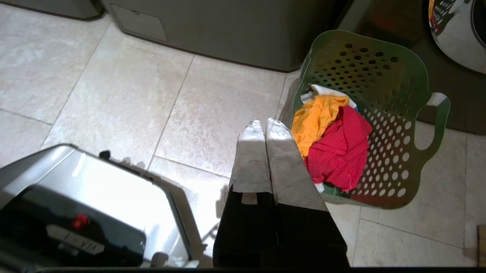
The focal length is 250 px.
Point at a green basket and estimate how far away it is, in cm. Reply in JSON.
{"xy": [365, 66], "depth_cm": 65.3}
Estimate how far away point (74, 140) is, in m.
0.77
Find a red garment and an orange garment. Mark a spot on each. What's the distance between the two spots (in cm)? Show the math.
Red garment: pixel (338, 152), depth: about 65.3 cm
Orange garment: pixel (316, 115), depth: about 68.7 cm
Gap across the image: about 11.5 cm
Depth gap = 68.7 - 65.3 = 3.4 cm
Total distance = sqrt(gap across the image^2 + depth gap^2) = sqrt(11.5^2 + 3.4^2) = 12.0 cm
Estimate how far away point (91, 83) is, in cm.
82.2
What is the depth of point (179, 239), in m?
0.47
